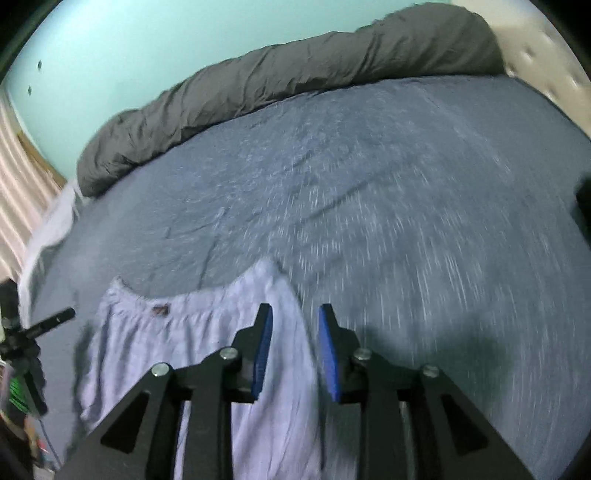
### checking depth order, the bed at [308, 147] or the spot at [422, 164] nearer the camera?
the spot at [422, 164]

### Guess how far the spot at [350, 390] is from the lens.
approx. 2.6 in

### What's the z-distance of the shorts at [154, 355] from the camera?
approx. 8.0 in

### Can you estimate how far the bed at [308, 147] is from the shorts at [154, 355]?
approx. 14.5 in

